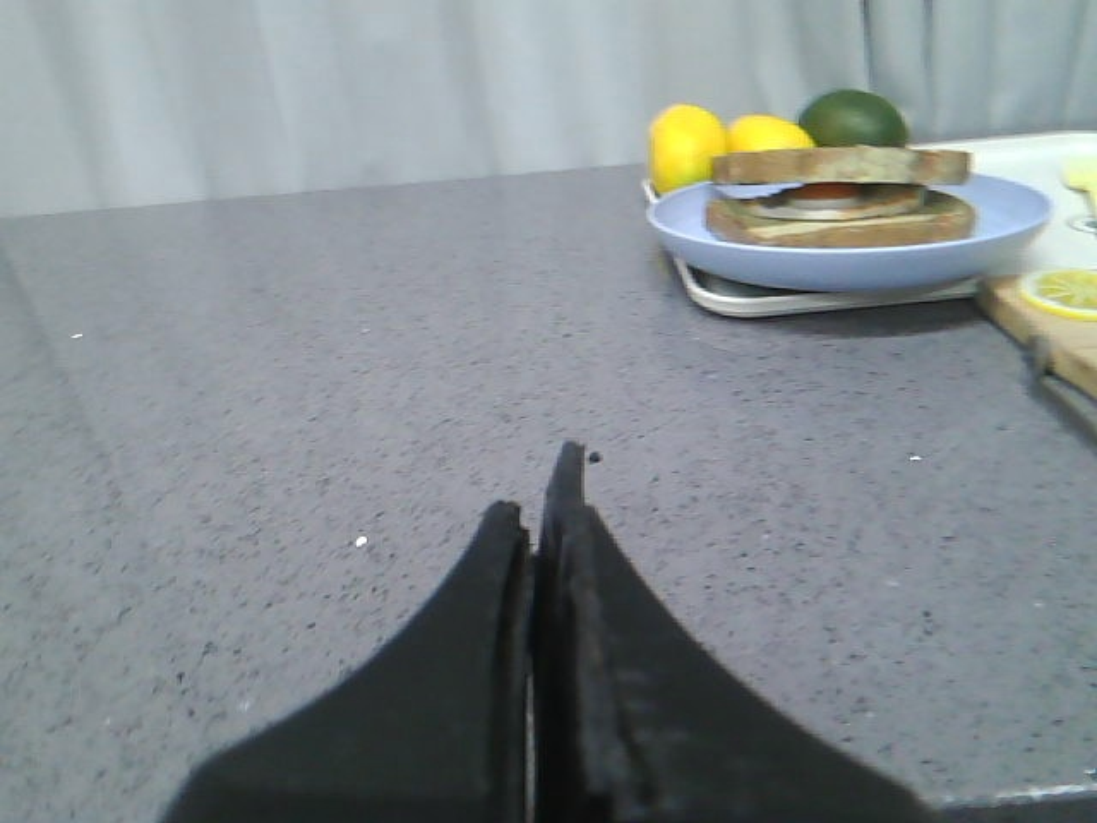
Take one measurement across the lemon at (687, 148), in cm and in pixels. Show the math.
Actual size ~ 5.5 cm
Edges: (650, 148), (724, 148)
Size in the image = 724 - 650 = 74 px
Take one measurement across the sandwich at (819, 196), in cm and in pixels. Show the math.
Actual size ~ 14.3 cm
Edges: (719, 196), (953, 196)
Size in the image = 953 - 719 = 234 px
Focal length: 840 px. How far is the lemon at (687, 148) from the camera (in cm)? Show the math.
Depth = focal length * actual size / size in the image = 840 * 5.5 / 74 = 62.4 cm
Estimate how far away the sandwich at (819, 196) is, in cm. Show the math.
Depth = focal length * actual size / size in the image = 840 * 14.3 / 234 = 51.3 cm
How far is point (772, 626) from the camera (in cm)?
27.3
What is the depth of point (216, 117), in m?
0.750
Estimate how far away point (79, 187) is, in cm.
77.9
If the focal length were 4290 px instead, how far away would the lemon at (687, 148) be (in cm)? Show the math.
Depth = focal length * actual size / size in the image = 4290 * 5.5 / 74 = 318.9 cm
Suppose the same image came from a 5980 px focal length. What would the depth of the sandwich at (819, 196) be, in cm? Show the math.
Depth = focal length * actual size / size in the image = 5980 * 14.3 / 234 = 365.4 cm
